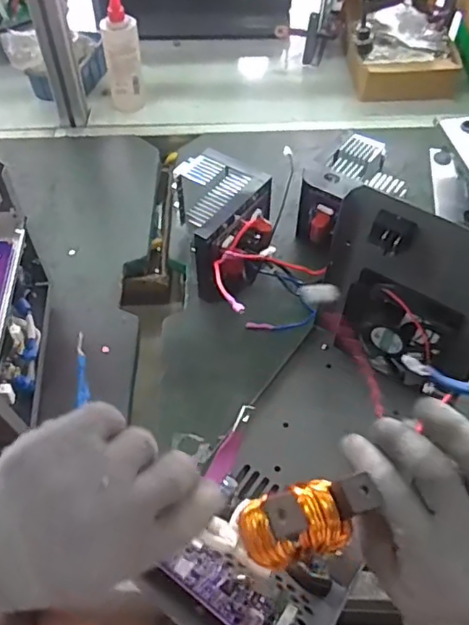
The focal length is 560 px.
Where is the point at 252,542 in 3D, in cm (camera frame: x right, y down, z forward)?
(1.0, 13.1, 32.6)

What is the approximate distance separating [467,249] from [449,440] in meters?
0.184

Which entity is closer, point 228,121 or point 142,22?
point 228,121

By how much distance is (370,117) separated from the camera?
851mm

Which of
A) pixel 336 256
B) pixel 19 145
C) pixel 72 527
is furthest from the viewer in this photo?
pixel 19 145

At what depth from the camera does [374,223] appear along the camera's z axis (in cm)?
46.1

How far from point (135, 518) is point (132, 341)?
1.191 ft

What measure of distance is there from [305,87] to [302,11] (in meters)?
0.154

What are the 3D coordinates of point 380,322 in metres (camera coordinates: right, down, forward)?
(0.131, 0.008, 0.520)

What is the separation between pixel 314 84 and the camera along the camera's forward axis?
949 mm

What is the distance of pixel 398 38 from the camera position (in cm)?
86.4

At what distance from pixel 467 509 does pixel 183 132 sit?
2.268 ft

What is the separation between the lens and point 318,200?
64.0 cm

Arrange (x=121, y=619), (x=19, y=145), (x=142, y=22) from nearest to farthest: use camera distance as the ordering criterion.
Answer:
(x=121, y=619) < (x=19, y=145) < (x=142, y=22)

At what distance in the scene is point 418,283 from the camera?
486 mm

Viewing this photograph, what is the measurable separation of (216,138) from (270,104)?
0.147 meters

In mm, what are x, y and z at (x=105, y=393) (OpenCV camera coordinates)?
(-134, 84, 575)

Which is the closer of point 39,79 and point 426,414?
point 426,414

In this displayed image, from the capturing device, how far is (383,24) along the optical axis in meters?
0.872

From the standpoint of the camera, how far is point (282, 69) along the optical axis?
3.283 feet

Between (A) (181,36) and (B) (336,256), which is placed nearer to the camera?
(B) (336,256)

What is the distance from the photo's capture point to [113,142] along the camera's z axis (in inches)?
32.90

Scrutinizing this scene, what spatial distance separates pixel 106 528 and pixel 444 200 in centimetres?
62.1
